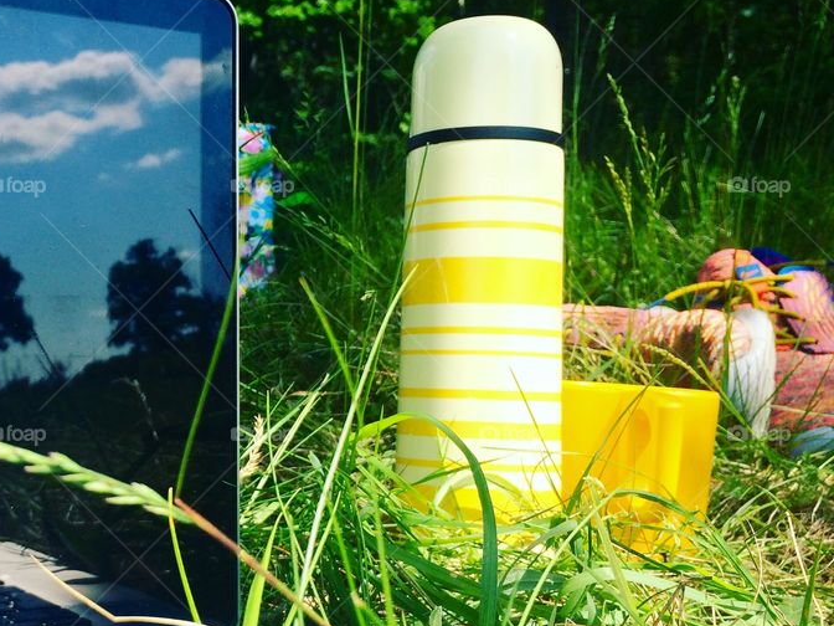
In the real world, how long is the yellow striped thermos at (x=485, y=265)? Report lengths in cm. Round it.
Around 24 cm
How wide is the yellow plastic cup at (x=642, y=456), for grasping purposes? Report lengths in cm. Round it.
Around 9 cm
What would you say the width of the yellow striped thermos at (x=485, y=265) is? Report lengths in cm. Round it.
Around 7 cm
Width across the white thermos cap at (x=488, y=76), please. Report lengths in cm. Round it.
Around 7 cm
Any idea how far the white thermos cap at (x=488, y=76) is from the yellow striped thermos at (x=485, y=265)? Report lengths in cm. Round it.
Around 9 cm
